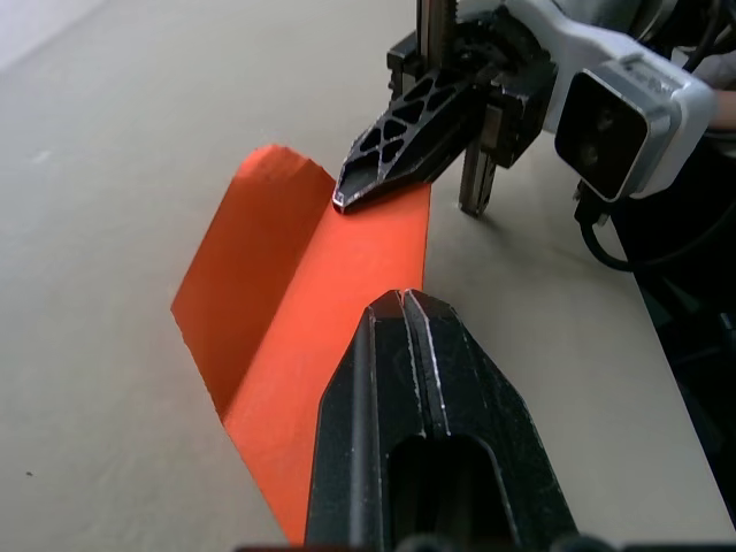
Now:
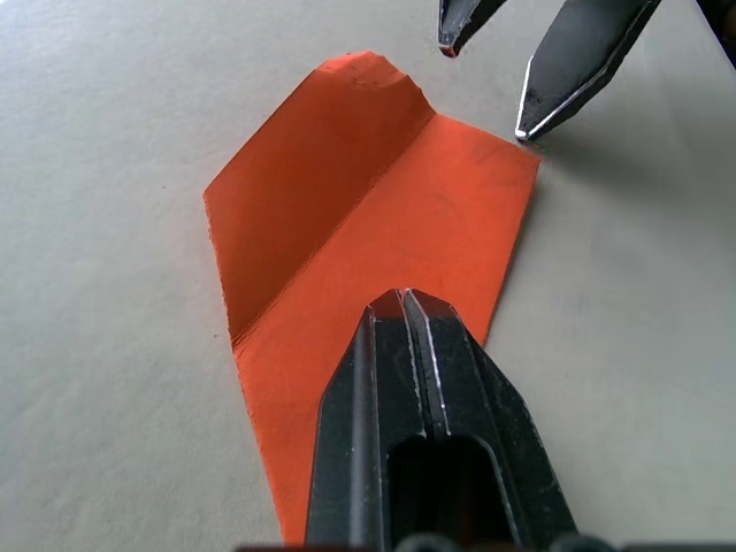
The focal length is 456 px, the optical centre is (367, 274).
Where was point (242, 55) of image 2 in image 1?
hidden
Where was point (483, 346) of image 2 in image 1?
hidden
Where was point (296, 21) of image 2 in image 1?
hidden
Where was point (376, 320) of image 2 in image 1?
on the gripper
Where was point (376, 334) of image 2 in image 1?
on the gripper
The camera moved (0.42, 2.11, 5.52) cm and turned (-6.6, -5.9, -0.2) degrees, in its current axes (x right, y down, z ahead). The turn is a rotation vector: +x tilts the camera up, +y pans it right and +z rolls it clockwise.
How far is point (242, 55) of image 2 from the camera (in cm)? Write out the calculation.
Match in image 1: hidden, so can't triangulate
Estimated depth ≈ 14.3 cm
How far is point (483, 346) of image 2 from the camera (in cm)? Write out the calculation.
Match in image 1: hidden, so can't triangulate
Estimated depth ≈ 10.5 cm
